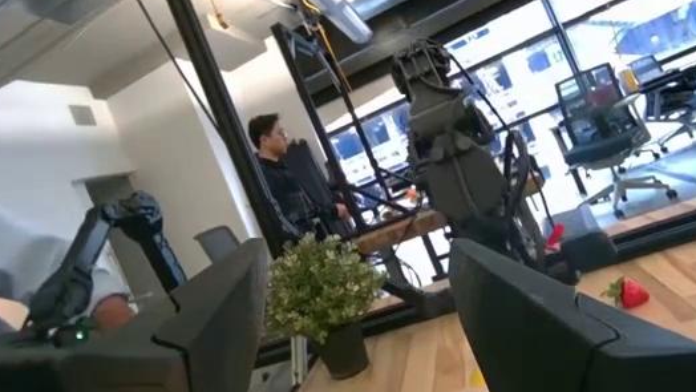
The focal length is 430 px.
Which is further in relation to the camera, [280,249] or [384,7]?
[384,7]

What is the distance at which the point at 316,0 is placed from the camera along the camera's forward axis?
3152 mm

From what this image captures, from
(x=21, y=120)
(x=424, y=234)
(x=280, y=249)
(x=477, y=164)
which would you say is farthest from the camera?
(x=21, y=120)

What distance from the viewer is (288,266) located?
0.648 m

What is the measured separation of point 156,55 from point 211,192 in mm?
1392

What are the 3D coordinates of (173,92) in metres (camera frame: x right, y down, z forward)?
(-1.668, -0.989, 4.015)

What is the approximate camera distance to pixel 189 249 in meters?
4.011

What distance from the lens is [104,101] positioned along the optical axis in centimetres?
421.6

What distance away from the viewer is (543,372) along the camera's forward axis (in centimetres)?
7.4

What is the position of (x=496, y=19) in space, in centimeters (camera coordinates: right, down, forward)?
(144.5, -173.0, 423.0)

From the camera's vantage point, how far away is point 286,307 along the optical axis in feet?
2.052

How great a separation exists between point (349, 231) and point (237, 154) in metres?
1.330

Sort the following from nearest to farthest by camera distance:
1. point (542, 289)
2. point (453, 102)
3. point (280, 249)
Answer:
1. point (542, 289)
2. point (453, 102)
3. point (280, 249)

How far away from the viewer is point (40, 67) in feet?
11.408

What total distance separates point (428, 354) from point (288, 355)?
31.8 cm

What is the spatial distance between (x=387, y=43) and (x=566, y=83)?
1709 millimetres

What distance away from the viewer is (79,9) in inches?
95.32

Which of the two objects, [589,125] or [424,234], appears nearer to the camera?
[424,234]

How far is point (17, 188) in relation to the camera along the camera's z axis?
3.177 meters

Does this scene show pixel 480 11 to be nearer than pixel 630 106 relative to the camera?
No

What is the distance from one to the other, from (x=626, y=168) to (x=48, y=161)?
5.252 metres

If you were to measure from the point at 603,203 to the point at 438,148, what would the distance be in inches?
158.20

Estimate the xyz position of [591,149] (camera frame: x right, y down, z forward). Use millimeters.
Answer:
(1991, -383, 3605)
